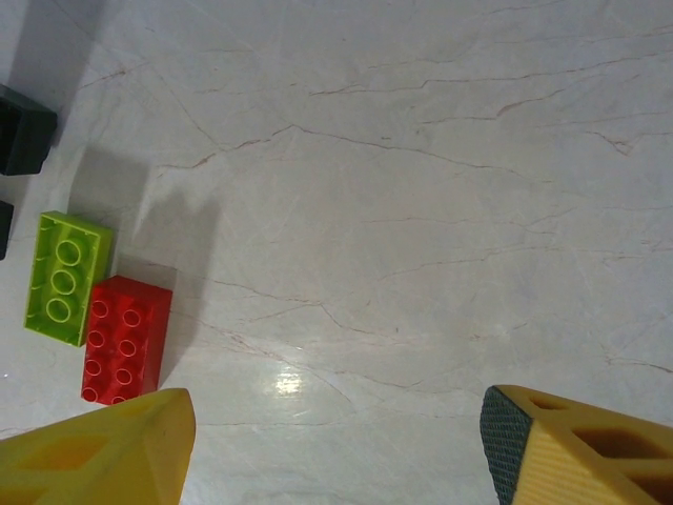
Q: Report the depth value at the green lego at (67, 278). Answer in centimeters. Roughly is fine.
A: Around 21 cm.
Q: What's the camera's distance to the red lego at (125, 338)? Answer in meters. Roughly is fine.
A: Looks like 0.20 m.
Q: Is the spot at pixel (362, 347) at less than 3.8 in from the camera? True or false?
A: False
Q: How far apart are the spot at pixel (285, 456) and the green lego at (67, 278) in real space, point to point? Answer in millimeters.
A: About 149 mm.
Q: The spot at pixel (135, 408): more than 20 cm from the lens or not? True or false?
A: False
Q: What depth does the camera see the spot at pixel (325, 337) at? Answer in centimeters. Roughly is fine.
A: It's roughly 21 cm from the lens.
